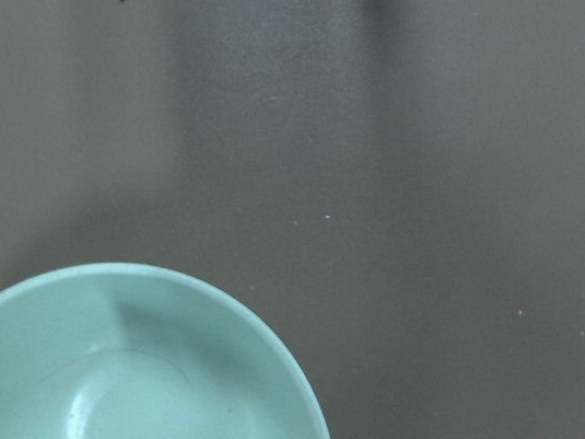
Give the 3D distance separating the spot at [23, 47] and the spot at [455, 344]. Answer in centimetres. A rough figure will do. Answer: The distance is about 21 centimetres.
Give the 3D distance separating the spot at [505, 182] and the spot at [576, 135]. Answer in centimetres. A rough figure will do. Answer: The distance is about 3 centimetres.
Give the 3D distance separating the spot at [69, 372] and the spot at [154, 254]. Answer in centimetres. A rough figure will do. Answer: The distance is about 5 centimetres.
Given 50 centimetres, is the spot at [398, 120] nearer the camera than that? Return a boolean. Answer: True
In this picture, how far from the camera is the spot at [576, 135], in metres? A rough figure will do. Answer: It's about 0.20 metres away.
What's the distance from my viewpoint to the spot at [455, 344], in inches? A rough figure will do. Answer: The depth is 8 inches.
